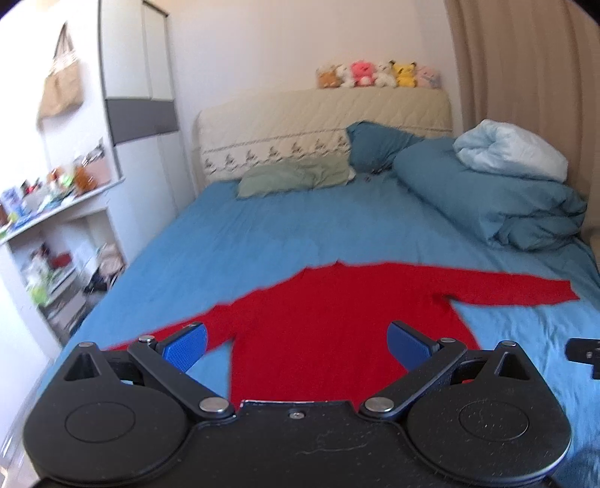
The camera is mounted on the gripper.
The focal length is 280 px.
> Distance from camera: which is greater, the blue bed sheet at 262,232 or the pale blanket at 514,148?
The blue bed sheet.
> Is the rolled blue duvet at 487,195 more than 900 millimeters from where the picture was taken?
No.
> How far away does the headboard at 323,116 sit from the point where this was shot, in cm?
Around 168.9 centimeters.
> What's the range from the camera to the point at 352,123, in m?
Around 1.690 meters.
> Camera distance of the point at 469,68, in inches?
Around 44.0 inches.
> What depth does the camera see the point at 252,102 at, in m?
Around 1.678 meters.
